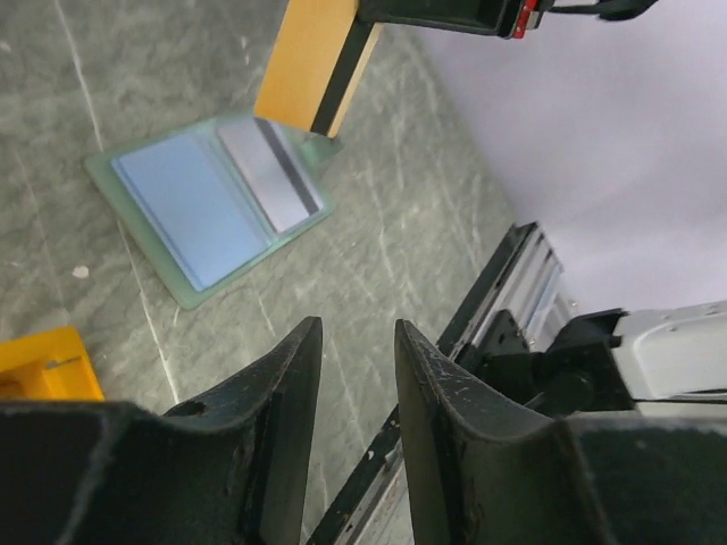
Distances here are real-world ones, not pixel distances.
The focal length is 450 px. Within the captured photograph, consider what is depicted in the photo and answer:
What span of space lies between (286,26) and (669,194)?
1.747 feet

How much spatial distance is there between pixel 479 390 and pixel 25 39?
312 millimetres

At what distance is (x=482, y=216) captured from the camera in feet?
1.819

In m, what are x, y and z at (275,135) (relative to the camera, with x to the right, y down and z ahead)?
(-0.068, -0.109, 0.347)

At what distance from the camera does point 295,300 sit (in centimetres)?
33.5

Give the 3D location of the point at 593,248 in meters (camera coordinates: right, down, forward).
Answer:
(0.332, -0.039, 0.634)

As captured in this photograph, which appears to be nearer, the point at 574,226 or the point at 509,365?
the point at 509,365

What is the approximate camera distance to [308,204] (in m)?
0.353

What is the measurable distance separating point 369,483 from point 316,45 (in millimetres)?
311

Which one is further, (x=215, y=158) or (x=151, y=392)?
(x=215, y=158)

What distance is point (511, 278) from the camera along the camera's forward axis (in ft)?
1.866

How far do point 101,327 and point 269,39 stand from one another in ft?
0.906

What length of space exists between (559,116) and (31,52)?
1.770ft

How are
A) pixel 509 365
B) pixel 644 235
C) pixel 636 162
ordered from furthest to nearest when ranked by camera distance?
pixel 644 235 > pixel 636 162 > pixel 509 365

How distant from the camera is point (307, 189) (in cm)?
35.6

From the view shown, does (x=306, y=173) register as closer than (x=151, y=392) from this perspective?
No

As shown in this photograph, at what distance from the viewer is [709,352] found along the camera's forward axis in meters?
0.305

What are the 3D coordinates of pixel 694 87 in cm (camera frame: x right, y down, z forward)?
(35.7, -20.1, 47.3)

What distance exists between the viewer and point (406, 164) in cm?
47.2

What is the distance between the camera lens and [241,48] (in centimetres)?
35.5

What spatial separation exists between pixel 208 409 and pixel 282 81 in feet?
0.640

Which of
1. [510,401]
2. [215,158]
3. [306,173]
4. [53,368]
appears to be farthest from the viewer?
[306,173]

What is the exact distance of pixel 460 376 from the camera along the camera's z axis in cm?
9.6
